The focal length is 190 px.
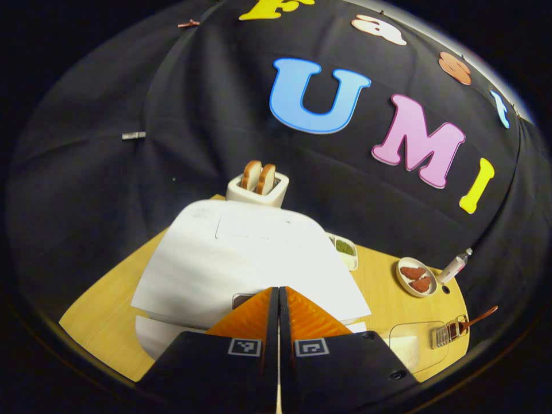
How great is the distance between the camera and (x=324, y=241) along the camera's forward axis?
26.7cm

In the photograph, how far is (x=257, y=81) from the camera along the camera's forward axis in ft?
1.660

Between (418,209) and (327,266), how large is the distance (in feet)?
1.976

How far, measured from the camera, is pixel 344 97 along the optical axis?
473 millimetres

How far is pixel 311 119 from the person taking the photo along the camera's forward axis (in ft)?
1.752

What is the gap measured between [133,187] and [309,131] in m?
0.760

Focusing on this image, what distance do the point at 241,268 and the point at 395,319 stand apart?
46.3 centimetres

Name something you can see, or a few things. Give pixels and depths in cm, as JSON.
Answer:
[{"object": "white rice cooker", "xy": [228, 270], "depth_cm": 18.1}]

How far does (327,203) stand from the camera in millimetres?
643

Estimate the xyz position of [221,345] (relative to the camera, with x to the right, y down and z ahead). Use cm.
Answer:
(-2.6, 7.6, 6.1)

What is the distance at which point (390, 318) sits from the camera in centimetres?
32.3

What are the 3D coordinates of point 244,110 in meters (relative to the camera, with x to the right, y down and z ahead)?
(-0.111, -0.388, 0.557)

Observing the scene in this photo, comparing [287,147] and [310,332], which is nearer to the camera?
[310,332]

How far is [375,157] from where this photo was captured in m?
0.531

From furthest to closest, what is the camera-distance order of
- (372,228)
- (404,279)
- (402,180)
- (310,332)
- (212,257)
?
(372,228) → (402,180) → (404,279) → (212,257) → (310,332)

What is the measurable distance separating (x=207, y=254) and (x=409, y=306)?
0.573 m

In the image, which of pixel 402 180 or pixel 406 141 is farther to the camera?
pixel 402 180

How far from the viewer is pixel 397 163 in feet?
1.709
